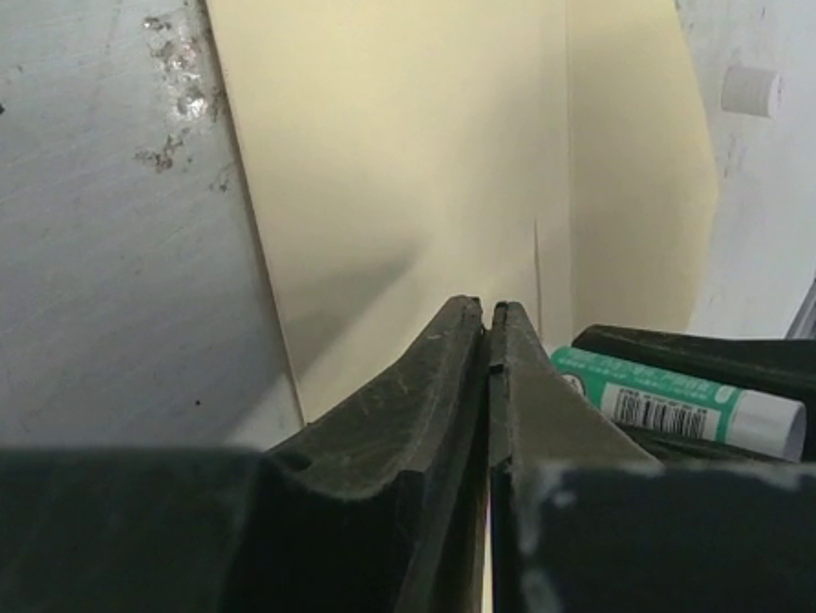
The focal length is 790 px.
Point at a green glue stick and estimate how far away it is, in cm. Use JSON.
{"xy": [652, 399], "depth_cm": 18.2}
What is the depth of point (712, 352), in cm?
18.8
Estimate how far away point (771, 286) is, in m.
0.508
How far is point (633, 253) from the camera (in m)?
0.229
